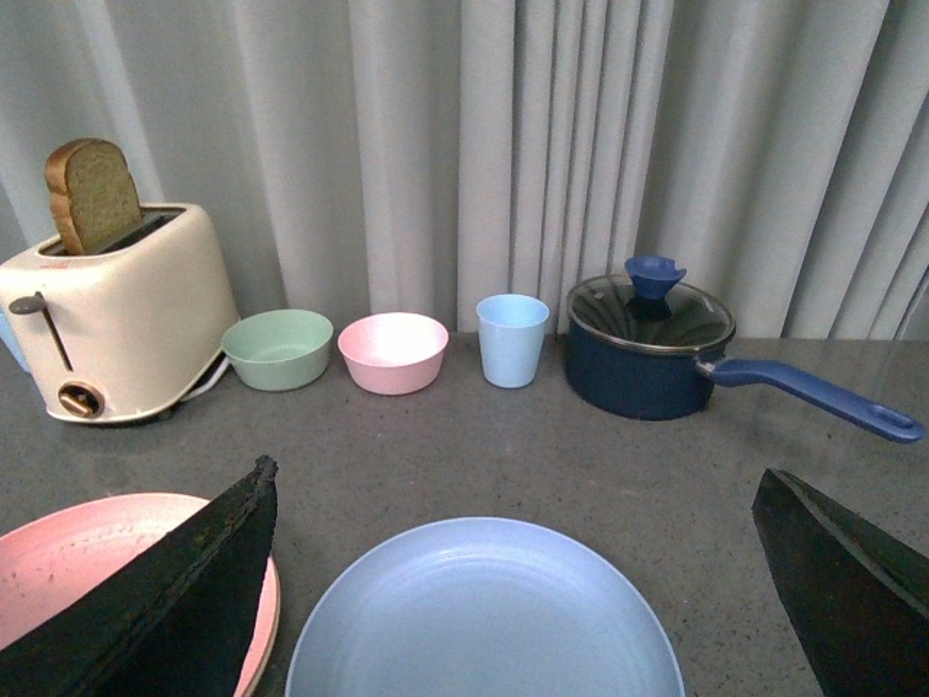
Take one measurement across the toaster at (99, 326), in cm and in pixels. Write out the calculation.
Actual span ≈ 21.0 cm
Edges: (22, 353), (228, 282)
Span in pixels = √((228 − 22)² + (353 − 282)²) = 218 px
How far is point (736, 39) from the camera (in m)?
0.550
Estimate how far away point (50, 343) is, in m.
0.491
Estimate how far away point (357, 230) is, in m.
0.677
